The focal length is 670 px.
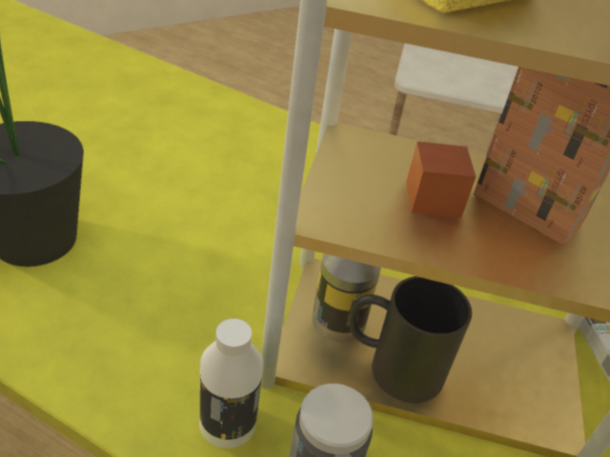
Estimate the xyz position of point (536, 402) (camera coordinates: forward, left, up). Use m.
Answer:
(0.696, -0.241, -0.182)

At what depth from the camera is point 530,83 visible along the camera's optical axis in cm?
53.8

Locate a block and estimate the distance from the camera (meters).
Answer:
(439, 179), 0.569 meters

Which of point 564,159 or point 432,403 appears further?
point 432,403

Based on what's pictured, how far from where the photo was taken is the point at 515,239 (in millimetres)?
582

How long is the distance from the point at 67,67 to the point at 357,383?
0.77 metres

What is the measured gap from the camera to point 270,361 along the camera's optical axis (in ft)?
2.15

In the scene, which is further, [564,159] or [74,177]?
[74,177]

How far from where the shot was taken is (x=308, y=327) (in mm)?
738

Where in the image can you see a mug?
(411,349)

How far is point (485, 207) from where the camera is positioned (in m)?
0.61

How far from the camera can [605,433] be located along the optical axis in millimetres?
611

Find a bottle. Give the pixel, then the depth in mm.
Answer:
(230, 386), 568 mm

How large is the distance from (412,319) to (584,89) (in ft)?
0.98

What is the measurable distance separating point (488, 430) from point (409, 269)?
0.22m

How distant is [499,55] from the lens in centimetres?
42.1

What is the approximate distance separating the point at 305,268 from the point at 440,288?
193 millimetres

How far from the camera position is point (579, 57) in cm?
41.0

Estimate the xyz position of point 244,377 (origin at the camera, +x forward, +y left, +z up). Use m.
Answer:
(0.570, 0.052, -0.128)
